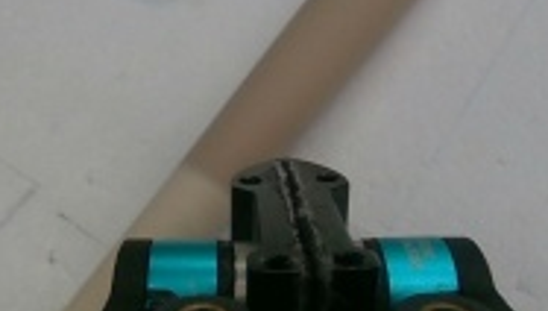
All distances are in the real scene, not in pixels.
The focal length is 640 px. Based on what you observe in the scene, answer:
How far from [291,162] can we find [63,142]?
75 millimetres

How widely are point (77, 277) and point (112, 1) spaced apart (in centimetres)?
8.8

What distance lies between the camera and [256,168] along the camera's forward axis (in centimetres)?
10.3

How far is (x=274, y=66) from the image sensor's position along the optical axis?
0.494ft

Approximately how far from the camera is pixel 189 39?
0.171m

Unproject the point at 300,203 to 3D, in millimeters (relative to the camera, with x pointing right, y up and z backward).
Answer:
(4, -7, -91)

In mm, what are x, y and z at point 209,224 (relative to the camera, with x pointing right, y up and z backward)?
(-13, -13, -121)

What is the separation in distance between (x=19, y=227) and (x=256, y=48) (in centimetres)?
7.4

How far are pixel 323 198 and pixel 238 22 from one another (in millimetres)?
93

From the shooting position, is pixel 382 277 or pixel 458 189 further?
pixel 458 189

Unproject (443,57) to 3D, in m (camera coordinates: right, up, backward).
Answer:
(0.040, 0.023, -0.159)

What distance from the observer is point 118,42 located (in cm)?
17.3

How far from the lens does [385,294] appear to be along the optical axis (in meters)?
0.080

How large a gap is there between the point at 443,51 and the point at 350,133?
33 mm

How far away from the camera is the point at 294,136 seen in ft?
0.466

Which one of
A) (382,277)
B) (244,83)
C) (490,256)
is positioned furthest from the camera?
(244,83)

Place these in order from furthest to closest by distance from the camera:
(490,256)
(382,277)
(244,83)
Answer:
(244,83)
(490,256)
(382,277)

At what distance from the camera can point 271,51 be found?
15.8cm

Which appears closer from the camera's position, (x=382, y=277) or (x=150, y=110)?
(x=382, y=277)

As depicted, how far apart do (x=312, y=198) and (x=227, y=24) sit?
0.093m

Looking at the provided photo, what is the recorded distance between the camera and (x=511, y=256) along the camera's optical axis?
126 millimetres

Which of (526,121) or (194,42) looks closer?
(526,121)

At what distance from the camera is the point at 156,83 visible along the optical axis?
16.3 cm
